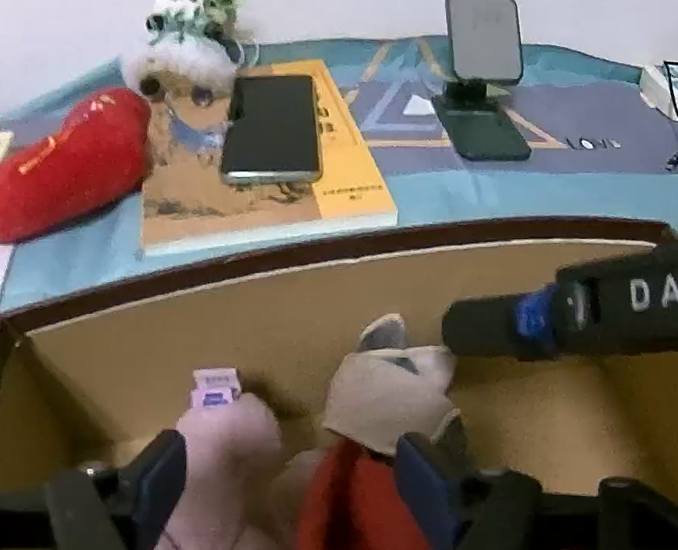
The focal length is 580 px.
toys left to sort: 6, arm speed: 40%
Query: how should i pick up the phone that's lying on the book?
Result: grip it gently by its side edges and avoid pressing on the screen.
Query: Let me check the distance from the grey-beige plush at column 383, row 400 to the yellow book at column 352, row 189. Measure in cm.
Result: Just about 22 cm.
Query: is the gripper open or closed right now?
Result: it's open
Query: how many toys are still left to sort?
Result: 6 toys
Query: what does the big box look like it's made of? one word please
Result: cardboard
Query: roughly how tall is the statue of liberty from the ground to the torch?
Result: it's about 93 metres tall including the pedestal.
